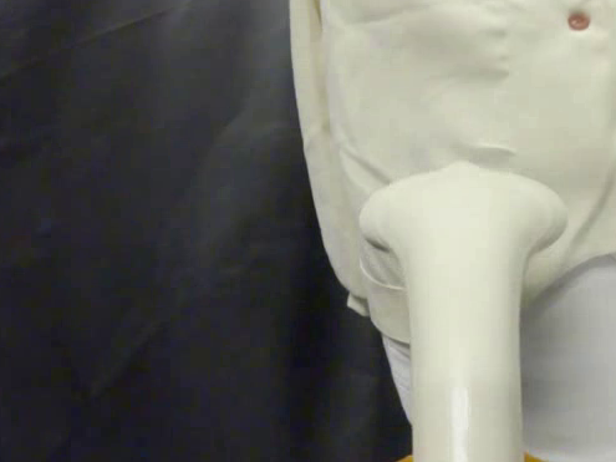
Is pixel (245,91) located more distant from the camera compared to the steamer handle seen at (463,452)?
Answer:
Yes
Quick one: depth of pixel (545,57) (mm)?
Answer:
~212 mm
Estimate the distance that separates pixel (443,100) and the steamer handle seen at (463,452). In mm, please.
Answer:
~253 mm
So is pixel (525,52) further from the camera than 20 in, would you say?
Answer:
No
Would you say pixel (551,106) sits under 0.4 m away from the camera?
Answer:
Yes
